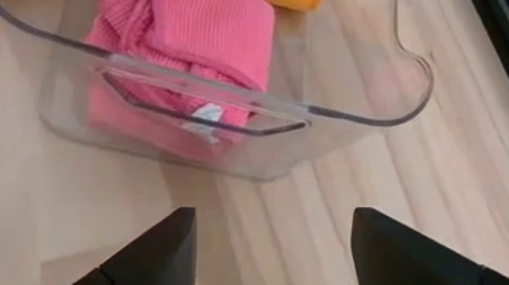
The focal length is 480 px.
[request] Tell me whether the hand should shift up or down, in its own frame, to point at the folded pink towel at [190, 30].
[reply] Up.
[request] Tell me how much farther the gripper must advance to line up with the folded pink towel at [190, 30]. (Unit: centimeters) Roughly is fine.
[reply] Around 13 cm.
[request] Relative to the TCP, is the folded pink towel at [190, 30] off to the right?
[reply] No.
